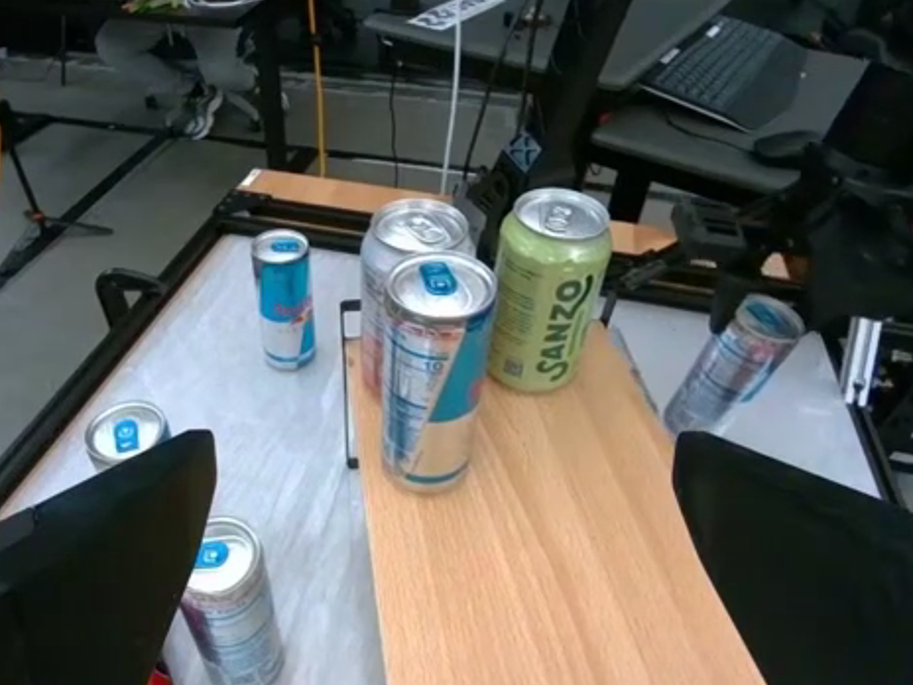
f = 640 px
Q: Please estimate how far the silver can at <229, 611> lies ahead of the gripper tips along its pointing axis. Round it.
A: Roughly 7 inches.
Q: Along the gripper's pointing direction, would the green can at <557, 233> lie beyond a 20 inches advance? (Y/N)
A: N.
Q: Tell me the horizontal and vertical moves to align the end effector with the silver can at <229, 611>. Round it.
A: The offset is 4 inches to the left and 8 inches down.
Q: pointing line of jaws within 1.4 inches of the green can at <557, 233>
(Y/N)
A: N.
